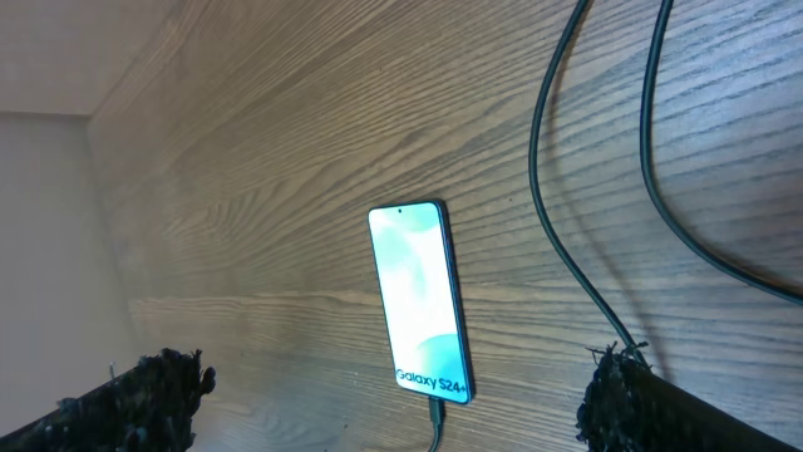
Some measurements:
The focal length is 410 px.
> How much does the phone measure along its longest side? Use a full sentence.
Physically, the phone is about 0.155 m in length.
